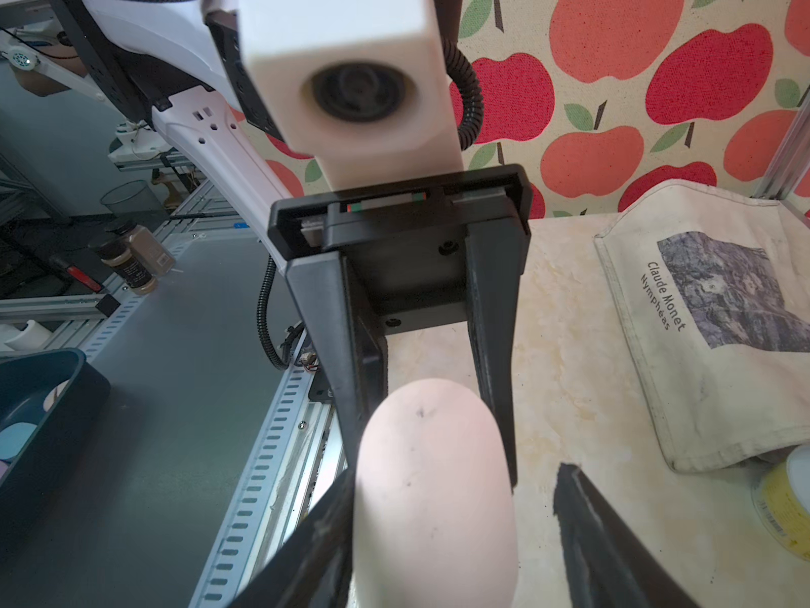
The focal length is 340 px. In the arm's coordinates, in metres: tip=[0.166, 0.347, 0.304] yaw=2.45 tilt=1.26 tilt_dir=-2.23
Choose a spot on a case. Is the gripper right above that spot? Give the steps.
Case: pixel (433, 489)
Where the gripper would land: (458, 487)
Offset right in the image ≈ -0.005 m
Offset up in the image ≈ -0.004 m
Image right, in the arm's axes = (cos(yaw), sin(yaw)) = (cos(2.45), sin(2.45)) = (-0.770, 0.638)
Image up, in the arm's axes = (-sin(yaw), cos(yaw)) = (-0.638, -0.770)
Move = offset right × image right + offset up × image up = -0.005 × (-0.770, 0.638) + (-0.004) × (-0.638, -0.770) = (0.006, 0.000) m
Goal = tip + move = (0.166, 0.347) + (0.006, 0.000) = (0.172, 0.347) m
Distance to move = √(0.006² + 0.000²) = 0.006 m
Lined up (within 0.02 m)? 0.006 < 0.02, so yes
